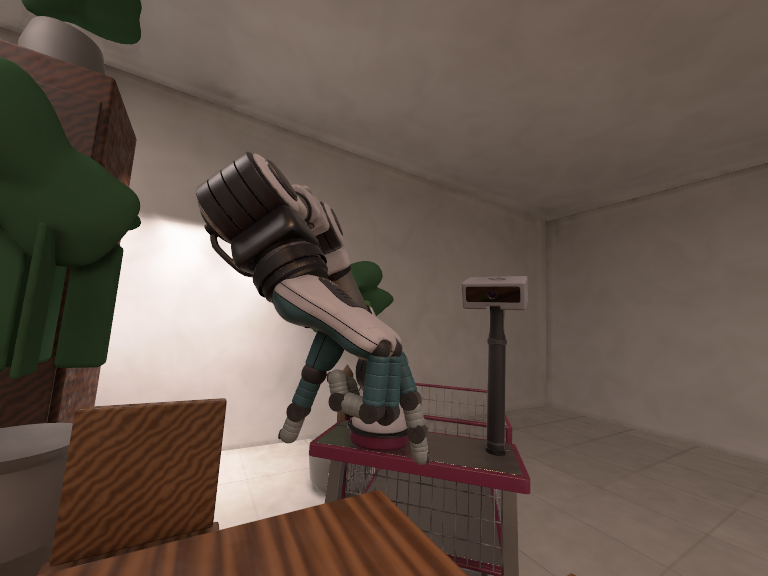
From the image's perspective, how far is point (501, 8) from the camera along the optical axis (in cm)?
187.8

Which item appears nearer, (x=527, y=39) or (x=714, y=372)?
(x=527, y=39)

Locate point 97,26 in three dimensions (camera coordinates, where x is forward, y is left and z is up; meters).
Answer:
(1.791, 1.651, 1.507)

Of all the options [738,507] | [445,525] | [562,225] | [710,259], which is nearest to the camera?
[445,525]

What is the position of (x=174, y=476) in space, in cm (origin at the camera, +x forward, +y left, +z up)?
(101.1, 68.1, -61.3)

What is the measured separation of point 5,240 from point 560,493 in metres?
3.298

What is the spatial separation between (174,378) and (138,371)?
0.252 meters

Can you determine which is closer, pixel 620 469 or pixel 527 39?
pixel 527 39

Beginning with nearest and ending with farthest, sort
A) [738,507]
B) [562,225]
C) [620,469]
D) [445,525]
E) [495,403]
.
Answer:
[495,403] < [445,525] < [738,507] < [620,469] < [562,225]

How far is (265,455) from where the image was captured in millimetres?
2654

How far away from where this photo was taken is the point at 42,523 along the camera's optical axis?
905mm

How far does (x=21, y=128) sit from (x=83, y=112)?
0.583 metres

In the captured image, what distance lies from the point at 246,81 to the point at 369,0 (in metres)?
1.265

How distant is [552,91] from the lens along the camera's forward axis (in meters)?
2.499

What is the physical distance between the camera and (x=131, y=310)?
2.450 m

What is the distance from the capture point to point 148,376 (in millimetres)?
2474

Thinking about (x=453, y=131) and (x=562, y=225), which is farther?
(x=562, y=225)

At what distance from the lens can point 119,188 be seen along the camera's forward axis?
3.675 ft

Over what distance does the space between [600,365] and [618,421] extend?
2.432ft

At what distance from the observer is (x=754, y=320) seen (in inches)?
128.60

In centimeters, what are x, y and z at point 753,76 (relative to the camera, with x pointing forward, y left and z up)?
(225.4, -268.0, 153.4)

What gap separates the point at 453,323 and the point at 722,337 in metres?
2.918

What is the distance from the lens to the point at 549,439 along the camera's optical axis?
3.457 m
